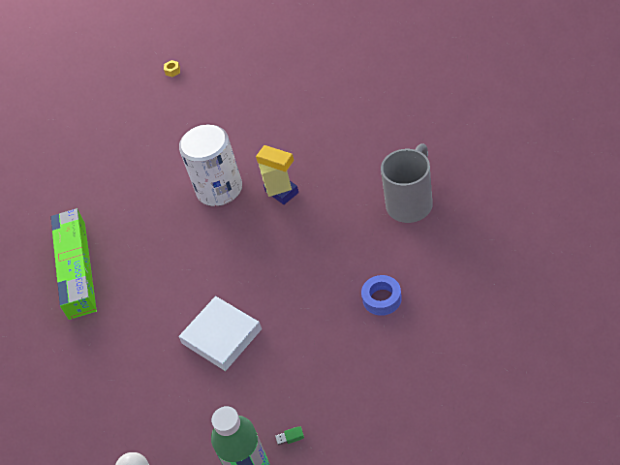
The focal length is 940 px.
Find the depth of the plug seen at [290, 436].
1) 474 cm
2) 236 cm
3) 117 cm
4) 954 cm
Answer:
3) 117 cm
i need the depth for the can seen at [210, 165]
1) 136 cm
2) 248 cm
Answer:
1) 136 cm
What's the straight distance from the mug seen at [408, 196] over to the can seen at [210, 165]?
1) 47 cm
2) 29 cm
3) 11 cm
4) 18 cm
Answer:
2) 29 cm
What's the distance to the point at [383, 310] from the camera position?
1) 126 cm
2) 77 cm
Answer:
1) 126 cm
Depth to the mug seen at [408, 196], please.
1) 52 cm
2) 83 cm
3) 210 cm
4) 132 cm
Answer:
4) 132 cm
